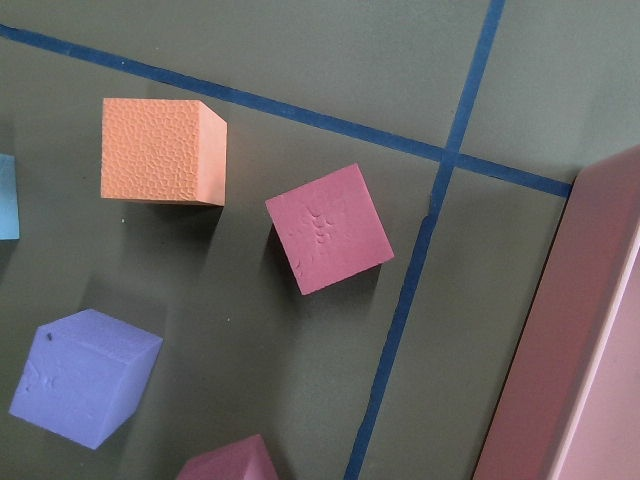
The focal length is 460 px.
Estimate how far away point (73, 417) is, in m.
0.284
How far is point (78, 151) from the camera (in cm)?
33.9
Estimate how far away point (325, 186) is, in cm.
27.5
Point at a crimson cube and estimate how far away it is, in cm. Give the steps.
Position in the image: (328, 229)
Edges: (310, 182), (349, 277)
Size in the image = sqrt((349 - 310)**2 + (277 - 182)**2) = 103 px
Actual size ~ 6.2 cm
Depth = focal length * actual size / size in the image = 460 * 6.2 / 103 = 27.7 cm
